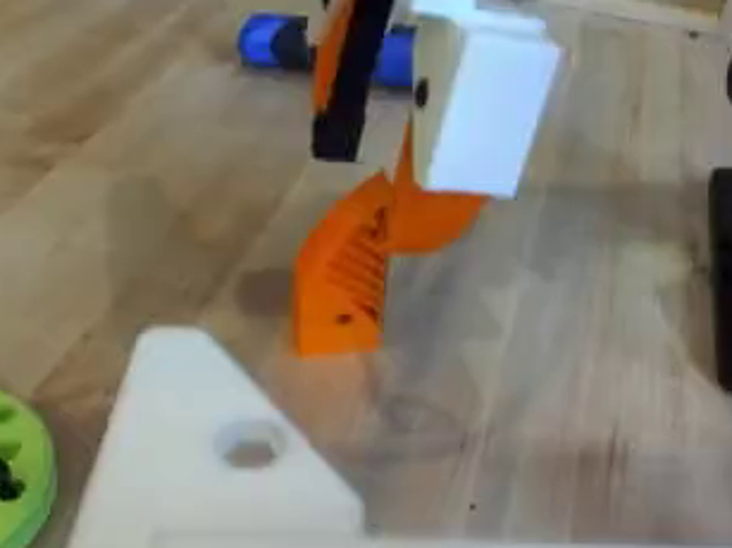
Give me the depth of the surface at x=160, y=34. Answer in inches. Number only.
26.3

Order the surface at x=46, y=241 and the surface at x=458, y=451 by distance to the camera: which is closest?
surface at x=458, y=451

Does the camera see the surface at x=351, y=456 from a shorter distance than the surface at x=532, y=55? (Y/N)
N.

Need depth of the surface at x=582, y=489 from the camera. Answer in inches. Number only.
14.1

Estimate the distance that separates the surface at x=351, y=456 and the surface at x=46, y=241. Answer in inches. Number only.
8.3

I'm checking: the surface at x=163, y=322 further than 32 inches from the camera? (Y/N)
N.

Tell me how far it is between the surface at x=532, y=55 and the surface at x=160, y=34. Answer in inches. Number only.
18.6

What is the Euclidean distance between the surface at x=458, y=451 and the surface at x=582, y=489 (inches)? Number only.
2.0

